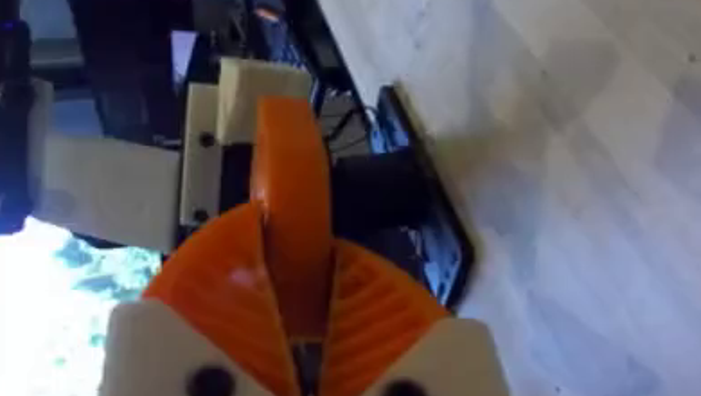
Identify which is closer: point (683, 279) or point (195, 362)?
point (195, 362)

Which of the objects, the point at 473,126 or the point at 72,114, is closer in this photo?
the point at 473,126

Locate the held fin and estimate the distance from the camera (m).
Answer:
[293, 234], 0.182 m

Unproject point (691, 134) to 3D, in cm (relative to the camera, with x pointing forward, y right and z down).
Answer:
(26.6, 13.1, -2.5)

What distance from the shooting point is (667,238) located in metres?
0.28

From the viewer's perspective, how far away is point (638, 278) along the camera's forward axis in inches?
11.92

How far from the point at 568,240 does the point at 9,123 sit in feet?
1.02

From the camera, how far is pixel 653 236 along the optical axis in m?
0.29

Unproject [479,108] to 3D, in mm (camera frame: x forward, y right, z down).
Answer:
(436, 82, -58)

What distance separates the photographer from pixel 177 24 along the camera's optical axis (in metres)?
2.05

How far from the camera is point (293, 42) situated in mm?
898

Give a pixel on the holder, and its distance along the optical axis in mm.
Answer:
[225,114], 319 mm

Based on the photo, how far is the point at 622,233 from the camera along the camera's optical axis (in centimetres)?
31.1

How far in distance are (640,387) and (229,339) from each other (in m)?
0.23

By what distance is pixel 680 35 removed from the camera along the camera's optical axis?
0.27 meters

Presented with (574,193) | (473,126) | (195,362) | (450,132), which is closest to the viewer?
(195,362)

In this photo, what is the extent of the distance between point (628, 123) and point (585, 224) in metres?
0.06

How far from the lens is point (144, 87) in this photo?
217.5 centimetres

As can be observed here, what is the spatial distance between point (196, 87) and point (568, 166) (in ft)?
0.64
